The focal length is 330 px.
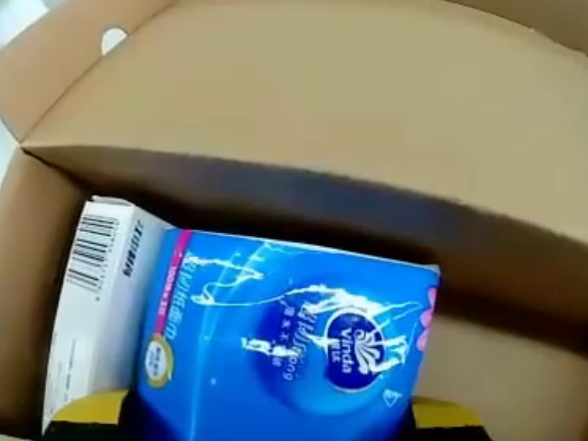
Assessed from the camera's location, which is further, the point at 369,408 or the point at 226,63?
the point at 226,63

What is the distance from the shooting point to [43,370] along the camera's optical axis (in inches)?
4.49

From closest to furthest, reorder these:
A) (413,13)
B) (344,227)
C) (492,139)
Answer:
(492,139) → (344,227) → (413,13)

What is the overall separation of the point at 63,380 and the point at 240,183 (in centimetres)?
10.1

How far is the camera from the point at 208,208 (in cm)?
11.4

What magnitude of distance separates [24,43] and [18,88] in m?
0.022

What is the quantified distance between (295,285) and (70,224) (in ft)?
0.361

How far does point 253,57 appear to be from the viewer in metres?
0.108

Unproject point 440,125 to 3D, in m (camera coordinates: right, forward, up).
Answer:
(0.040, 0.081, 0.026)

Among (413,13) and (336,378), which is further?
(413,13)

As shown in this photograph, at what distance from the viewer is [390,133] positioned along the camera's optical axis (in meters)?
0.080

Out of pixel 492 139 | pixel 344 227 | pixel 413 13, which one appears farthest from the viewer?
pixel 413 13

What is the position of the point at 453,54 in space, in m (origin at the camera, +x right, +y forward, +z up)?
(0.062, 0.104, 0.063)

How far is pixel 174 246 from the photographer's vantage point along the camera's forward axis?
0.110 meters

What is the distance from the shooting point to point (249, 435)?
0.081 meters

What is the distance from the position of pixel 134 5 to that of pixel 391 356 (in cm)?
20.7

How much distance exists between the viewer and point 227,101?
9.3 centimetres

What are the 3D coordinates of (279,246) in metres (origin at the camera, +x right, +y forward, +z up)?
(-0.004, 0.100, -0.008)

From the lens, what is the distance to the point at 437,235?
0.085 meters

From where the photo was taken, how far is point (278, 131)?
0.083m

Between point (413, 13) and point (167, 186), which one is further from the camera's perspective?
point (413, 13)

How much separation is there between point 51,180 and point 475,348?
206mm

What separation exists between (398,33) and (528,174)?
7.7cm
